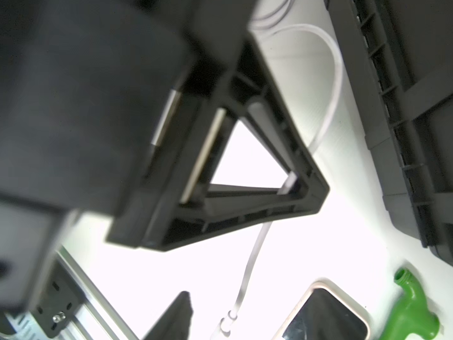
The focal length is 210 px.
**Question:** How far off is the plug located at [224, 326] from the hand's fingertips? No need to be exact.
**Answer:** Looks like 22 cm.

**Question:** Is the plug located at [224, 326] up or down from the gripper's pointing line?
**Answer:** Move the gripper down.

